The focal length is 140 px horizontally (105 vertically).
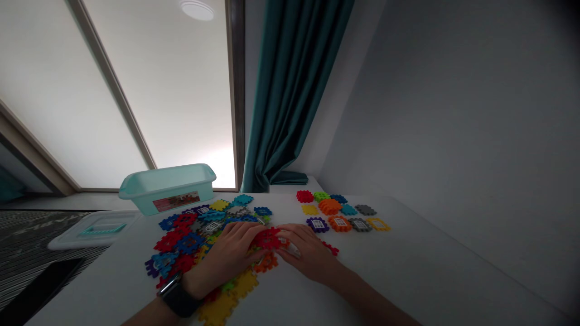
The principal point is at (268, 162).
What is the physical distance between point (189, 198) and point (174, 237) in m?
0.14

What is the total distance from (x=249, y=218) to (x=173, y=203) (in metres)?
0.24

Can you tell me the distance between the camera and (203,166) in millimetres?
539

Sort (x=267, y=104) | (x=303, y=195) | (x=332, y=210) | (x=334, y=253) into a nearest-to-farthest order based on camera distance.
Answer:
(x=334, y=253), (x=332, y=210), (x=303, y=195), (x=267, y=104)

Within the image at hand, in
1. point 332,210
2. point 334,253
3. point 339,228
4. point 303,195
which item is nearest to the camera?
point 334,253

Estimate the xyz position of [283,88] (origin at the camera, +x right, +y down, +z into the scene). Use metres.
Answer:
(0.079, -0.516, 0.738)

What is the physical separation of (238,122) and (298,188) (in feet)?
2.51

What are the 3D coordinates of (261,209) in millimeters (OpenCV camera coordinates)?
(-21, 204, 456)

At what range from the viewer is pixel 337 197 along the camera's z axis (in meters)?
0.56

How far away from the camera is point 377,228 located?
431mm

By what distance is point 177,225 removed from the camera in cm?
38.2

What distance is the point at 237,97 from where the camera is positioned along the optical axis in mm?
889

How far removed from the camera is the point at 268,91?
738 millimetres

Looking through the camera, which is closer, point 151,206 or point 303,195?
point 151,206

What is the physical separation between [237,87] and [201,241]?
99.2 centimetres

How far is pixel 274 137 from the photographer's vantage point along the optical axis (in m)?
0.91

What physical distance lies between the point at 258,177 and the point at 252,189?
0.527ft

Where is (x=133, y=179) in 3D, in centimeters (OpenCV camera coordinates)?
(-39.7, 6.8, 41.6)

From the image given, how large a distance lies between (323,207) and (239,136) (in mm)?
834

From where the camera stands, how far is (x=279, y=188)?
105.2cm

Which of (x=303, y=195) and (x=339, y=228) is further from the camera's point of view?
(x=303, y=195)

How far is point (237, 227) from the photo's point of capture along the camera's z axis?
0.970 ft

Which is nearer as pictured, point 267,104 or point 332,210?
point 332,210
